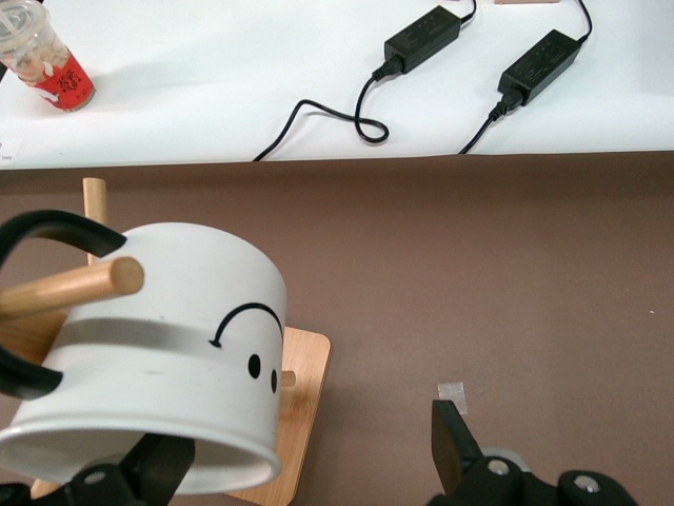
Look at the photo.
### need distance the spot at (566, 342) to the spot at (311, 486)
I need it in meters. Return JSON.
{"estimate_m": 0.278}

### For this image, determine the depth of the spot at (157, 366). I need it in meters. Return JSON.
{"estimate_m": 0.127}

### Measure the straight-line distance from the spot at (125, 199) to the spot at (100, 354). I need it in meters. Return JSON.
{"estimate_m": 0.454}

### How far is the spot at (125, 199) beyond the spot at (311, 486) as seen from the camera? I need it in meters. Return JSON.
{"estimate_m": 0.155}

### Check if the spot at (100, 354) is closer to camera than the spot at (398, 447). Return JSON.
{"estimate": true}

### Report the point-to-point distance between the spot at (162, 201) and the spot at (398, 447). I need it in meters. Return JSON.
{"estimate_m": 0.396}

